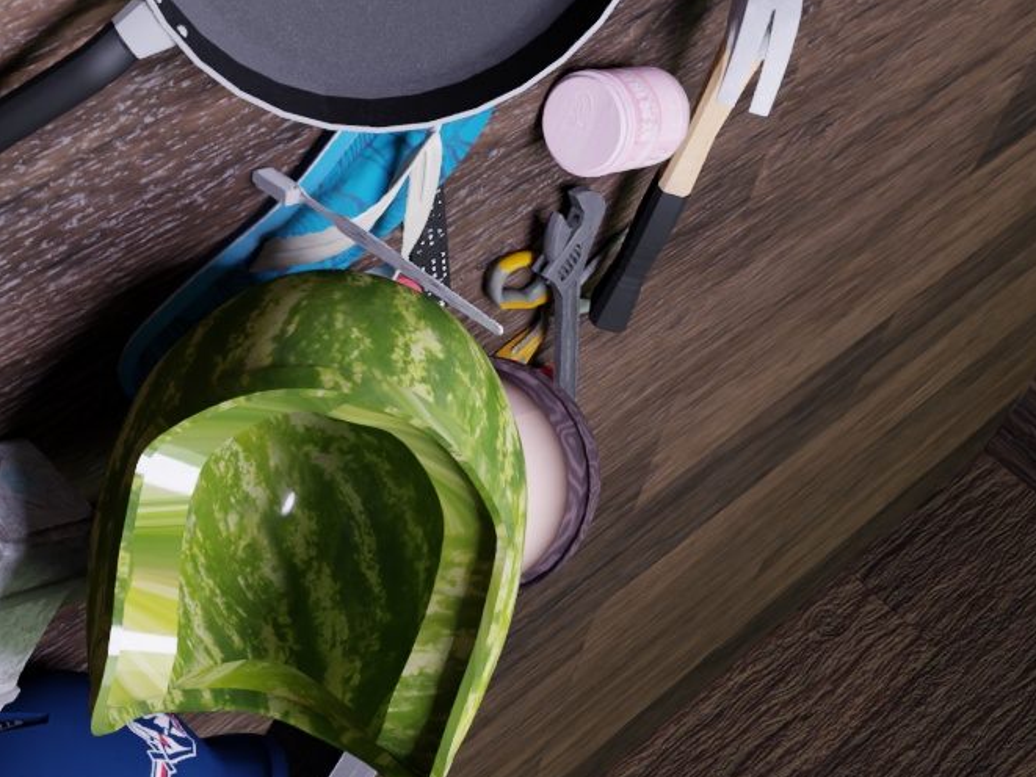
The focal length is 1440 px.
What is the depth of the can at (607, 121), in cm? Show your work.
Endpoints: (541, 121), (689, 121)
Actual span ≈ 9.6 cm
Span in pixels = 689 − 541 = 148 px
Depth = focal length × actual span ÷ span in pixels = 1440 × 9.6 ÷ 148 = 93.4 cm
